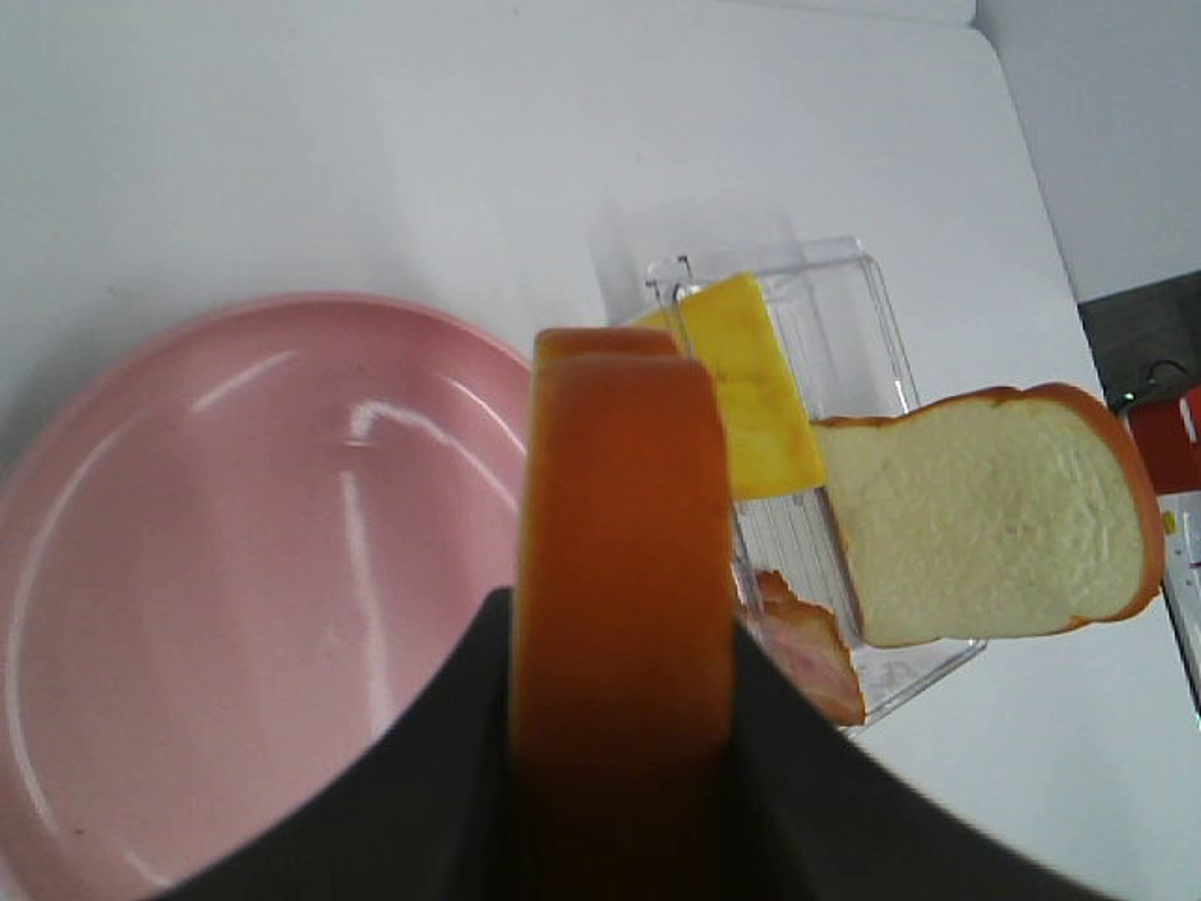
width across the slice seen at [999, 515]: 0.13m
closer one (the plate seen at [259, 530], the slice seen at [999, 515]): the plate
